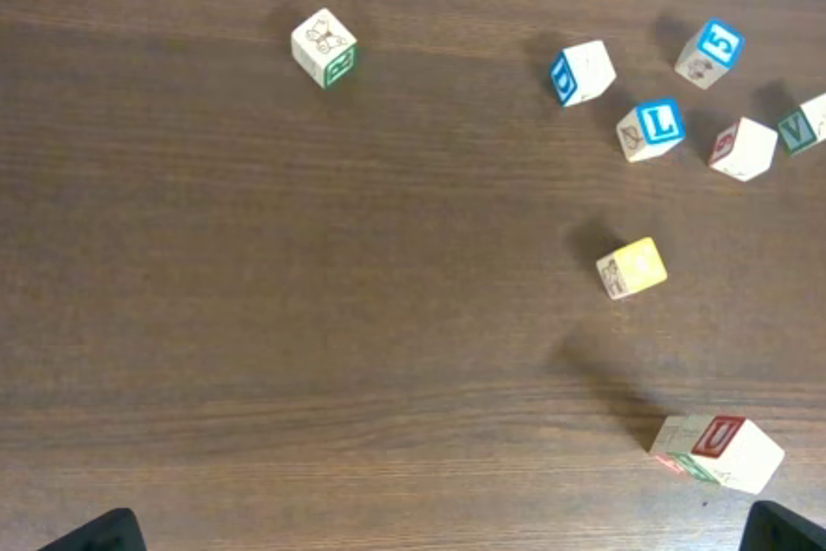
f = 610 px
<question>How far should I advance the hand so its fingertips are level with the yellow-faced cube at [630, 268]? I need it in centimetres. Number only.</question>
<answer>31</answer>
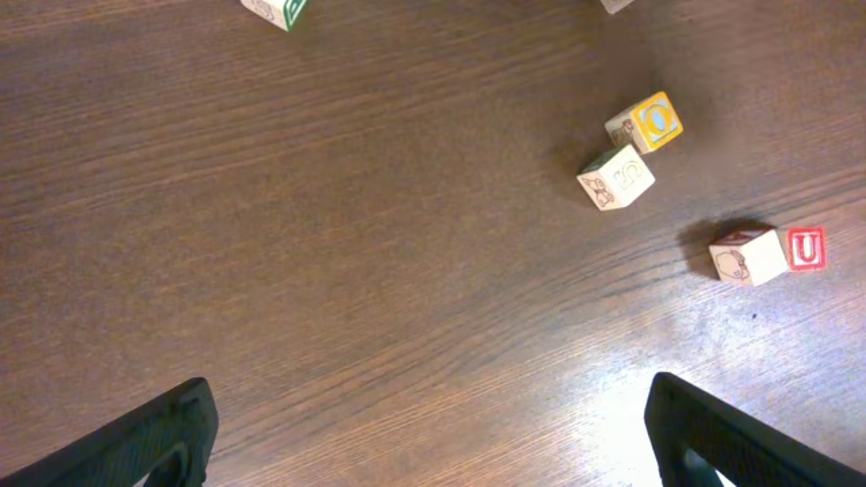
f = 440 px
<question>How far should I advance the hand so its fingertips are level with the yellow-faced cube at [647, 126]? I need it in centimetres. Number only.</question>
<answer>22</answer>
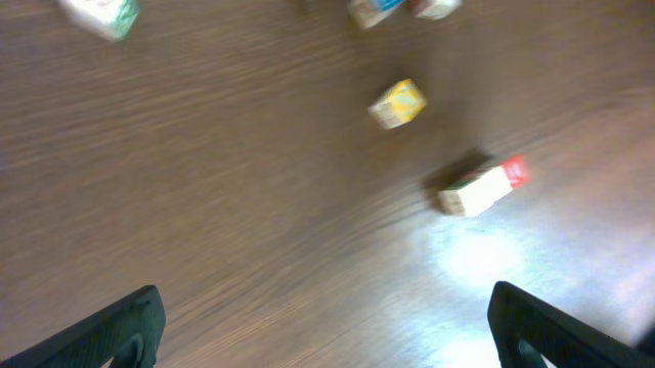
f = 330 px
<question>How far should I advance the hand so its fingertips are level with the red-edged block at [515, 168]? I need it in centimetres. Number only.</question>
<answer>26</answer>
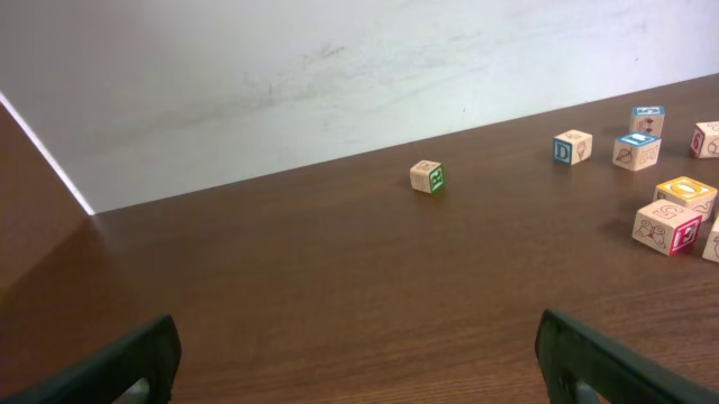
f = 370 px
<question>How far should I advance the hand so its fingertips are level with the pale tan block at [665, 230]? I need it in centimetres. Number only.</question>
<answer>18</answer>
